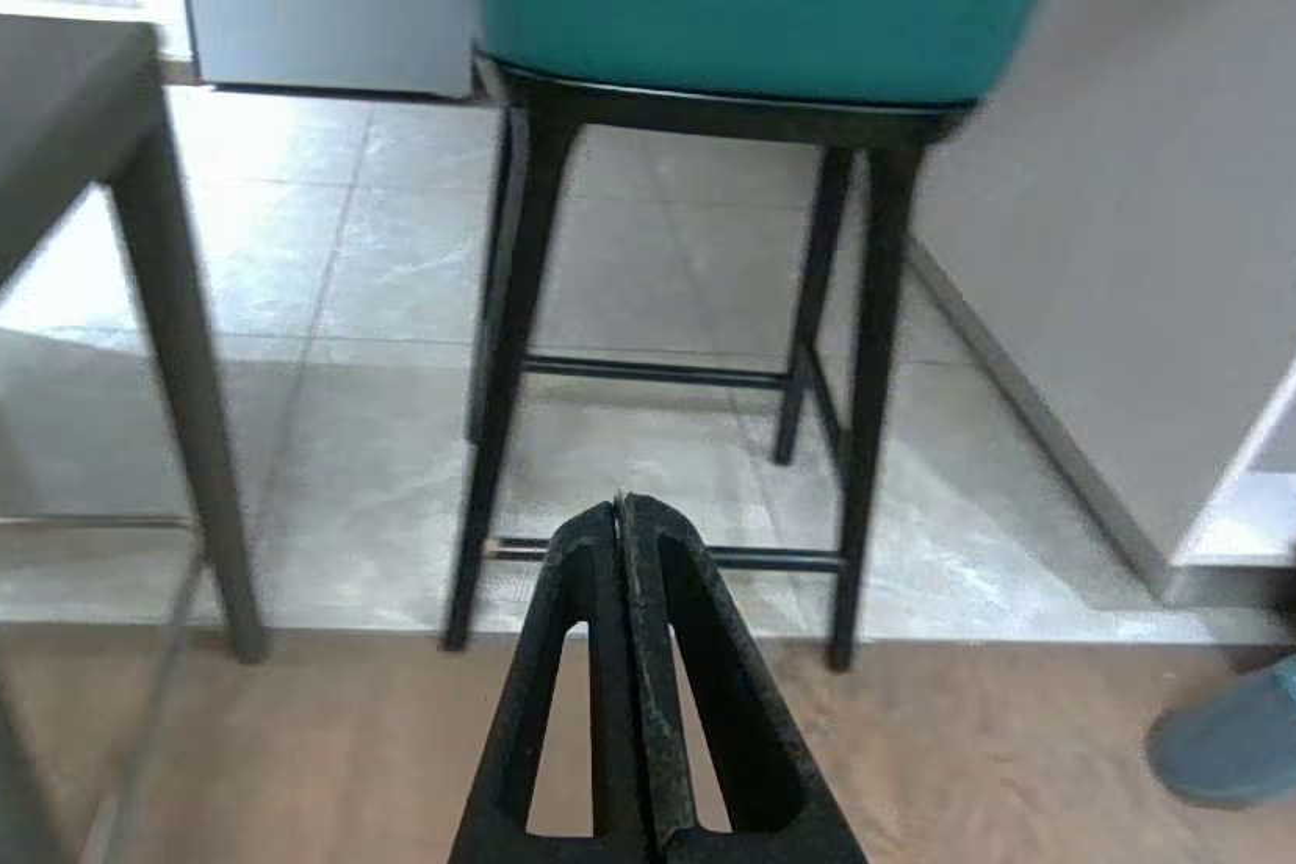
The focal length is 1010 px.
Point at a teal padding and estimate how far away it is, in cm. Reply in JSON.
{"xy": [902, 52], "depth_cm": 64.0}
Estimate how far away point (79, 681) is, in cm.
95.7
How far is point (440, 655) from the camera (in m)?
1.017
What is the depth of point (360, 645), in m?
1.021
